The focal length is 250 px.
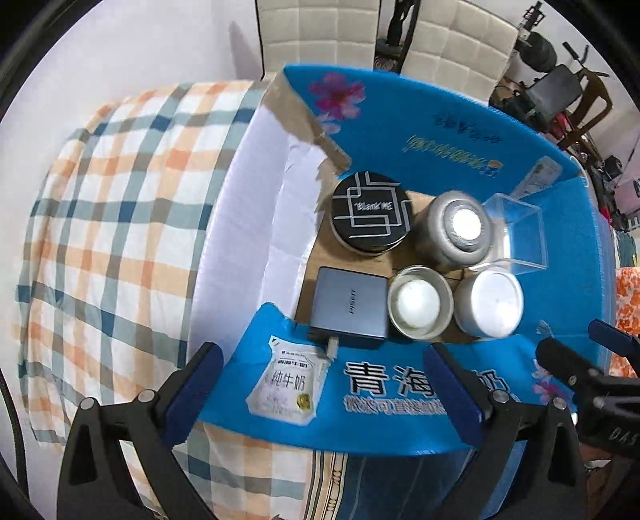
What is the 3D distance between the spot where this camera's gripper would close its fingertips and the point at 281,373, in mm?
50

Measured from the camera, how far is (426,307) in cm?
19.7

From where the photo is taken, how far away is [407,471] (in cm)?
19.3

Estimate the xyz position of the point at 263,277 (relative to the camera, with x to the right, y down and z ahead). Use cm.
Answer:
(-4.7, 0.6, 19.7)

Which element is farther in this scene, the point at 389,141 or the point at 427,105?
the point at 389,141

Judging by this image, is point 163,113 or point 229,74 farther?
point 229,74

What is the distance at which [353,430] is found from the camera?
112 mm

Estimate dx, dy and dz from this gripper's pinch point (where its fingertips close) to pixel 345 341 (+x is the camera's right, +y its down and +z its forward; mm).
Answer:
(19, 20, 52)

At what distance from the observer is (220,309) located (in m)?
0.141

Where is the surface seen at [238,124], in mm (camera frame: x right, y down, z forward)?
(-106, -187, 261)

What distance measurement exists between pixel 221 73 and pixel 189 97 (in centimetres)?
62.1

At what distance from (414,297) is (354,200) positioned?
9.9cm

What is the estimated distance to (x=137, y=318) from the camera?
0.708 feet

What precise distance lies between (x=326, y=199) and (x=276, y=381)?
0.569 feet

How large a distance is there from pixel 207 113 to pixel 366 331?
0.341 meters

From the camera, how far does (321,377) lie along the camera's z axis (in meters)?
0.155

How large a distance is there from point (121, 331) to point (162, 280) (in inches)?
3.61

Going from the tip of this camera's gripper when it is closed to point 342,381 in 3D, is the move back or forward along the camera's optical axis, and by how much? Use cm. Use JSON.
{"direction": "forward", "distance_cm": 2.4}

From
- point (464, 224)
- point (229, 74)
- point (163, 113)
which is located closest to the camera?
point (464, 224)

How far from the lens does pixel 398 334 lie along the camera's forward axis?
204 millimetres

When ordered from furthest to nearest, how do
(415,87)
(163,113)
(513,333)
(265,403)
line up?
(163,113)
(513,333)
(415,87)
(265,403)

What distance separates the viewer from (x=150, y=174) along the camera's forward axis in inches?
9.65

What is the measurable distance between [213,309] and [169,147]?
265 mm

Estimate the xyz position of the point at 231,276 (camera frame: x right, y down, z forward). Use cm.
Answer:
(-5.8, 0.4, 15.0)

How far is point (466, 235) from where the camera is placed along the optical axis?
0.181 metres

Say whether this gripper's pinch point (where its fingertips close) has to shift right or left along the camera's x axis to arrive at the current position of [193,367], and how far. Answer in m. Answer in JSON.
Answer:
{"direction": "left", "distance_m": 0.051}

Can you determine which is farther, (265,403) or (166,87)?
(166,87)
